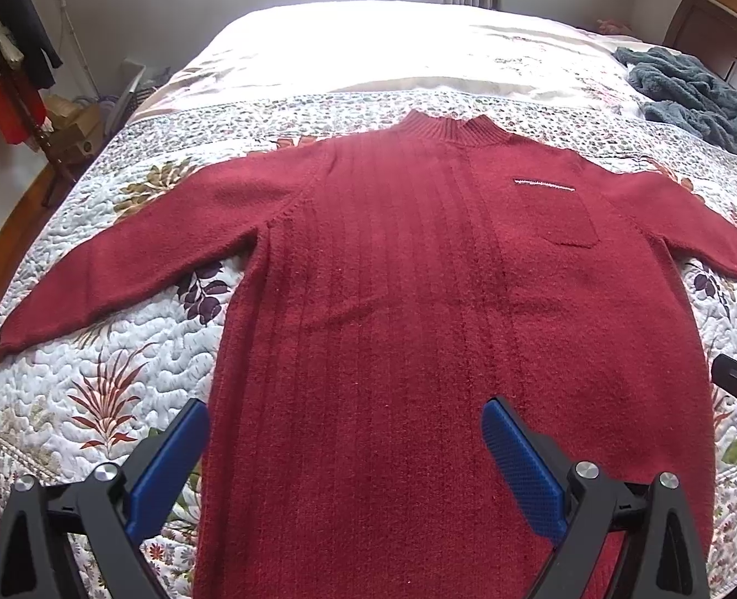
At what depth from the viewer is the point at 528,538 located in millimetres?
170

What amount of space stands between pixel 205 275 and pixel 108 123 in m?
2.193

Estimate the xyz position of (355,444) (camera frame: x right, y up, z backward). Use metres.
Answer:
(-0.008, -0.095, -0.209)

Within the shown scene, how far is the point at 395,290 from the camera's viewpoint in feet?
0.895

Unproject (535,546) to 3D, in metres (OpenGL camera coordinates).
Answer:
(0.119, -0.168, -0.165)

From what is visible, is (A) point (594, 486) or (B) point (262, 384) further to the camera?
(B) point (262, 384)

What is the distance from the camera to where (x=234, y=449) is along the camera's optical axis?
0.644ft

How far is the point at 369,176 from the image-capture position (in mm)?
364

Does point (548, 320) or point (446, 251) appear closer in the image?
point (548, 320)

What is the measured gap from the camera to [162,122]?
51.2 centimetres

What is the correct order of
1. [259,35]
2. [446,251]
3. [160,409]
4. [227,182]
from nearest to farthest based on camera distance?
[160,409], [446,251], [227,182], [259,35]

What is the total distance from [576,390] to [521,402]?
55 millimetres

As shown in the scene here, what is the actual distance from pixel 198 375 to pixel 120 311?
13.4cm

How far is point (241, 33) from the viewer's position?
818 millimetres

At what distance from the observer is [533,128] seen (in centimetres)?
45.1

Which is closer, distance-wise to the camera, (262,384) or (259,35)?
(262,384)

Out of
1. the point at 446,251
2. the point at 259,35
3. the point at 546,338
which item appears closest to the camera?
the point at 546,338

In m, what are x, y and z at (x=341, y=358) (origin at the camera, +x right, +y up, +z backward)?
(-0.020, -0.042, -0.242)

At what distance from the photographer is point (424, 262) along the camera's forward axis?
289mm

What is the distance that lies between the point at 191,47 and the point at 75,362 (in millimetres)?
2133

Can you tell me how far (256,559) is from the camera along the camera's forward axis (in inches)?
6.46

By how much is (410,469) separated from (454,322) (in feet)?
0.378

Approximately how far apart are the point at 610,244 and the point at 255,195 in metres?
0.393
